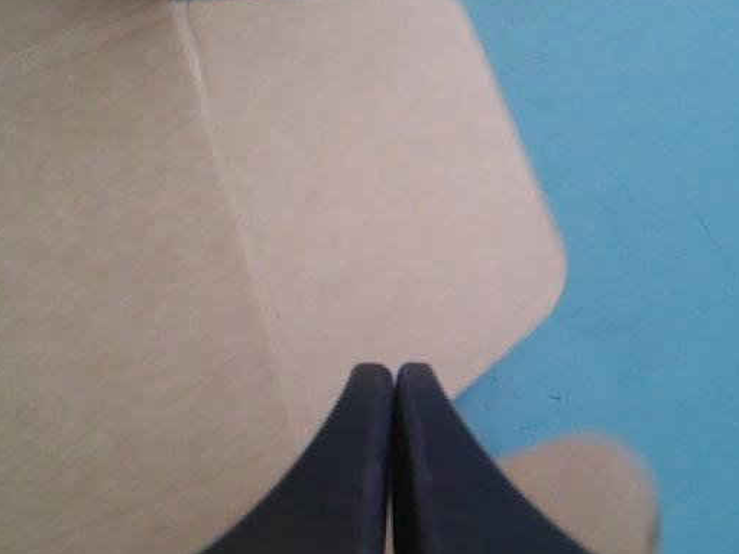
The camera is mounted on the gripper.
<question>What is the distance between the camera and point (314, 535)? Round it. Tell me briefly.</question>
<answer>Somewhere near 3 in.</answer>
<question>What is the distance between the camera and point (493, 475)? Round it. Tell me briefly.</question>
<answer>Somewhere near 3 in.</answer>
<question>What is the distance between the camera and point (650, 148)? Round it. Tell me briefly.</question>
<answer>Somewhere near 13 in.</answer>
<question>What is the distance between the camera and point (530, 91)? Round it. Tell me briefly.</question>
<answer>Somewhere near 13 in.</answer>
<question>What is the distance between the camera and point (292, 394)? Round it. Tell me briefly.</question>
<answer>Somewhere near 11 in.</answer>
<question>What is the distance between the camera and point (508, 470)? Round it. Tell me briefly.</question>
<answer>Somewhere near 11 in.</answer>
